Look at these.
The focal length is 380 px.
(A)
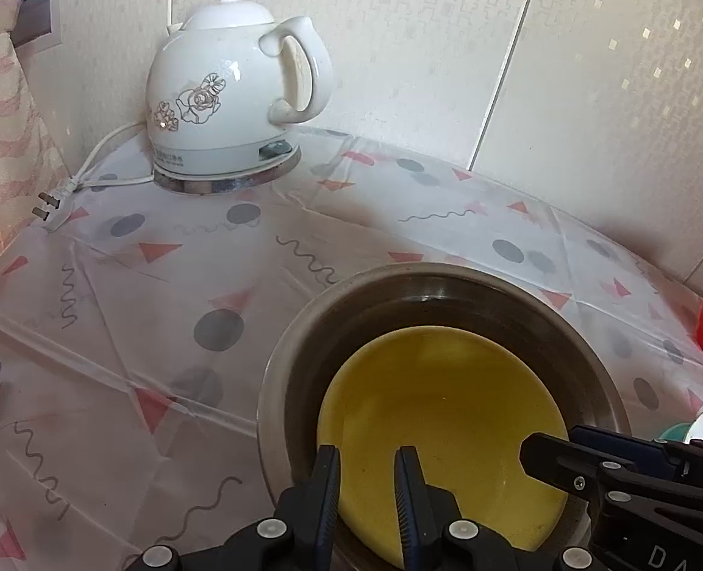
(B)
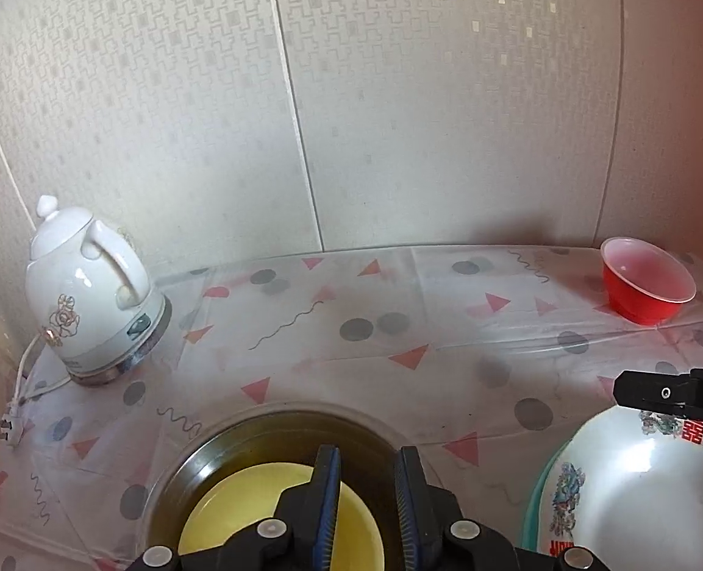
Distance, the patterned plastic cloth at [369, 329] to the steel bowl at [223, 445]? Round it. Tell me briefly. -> Roughly 18 cm.
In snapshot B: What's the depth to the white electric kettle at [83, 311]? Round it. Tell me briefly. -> Somewhere near 29 cm.
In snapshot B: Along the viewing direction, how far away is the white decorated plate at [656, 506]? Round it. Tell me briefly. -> 16 cm, roughly.
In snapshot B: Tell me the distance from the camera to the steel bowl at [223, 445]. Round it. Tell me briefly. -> It's 21 cm away.
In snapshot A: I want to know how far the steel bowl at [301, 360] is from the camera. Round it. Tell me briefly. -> Close to 15 cm.
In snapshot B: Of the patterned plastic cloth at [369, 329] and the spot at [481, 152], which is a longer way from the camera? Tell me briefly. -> The spot at [481, 152] is more distant.
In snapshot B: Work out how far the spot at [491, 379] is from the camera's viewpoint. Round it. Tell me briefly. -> Close to 28 cm.
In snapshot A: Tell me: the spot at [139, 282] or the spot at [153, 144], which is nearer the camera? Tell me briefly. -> The spot at [139, 282] is closest.
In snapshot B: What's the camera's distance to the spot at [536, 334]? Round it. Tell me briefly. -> It's roughly 31 cm from the lens.
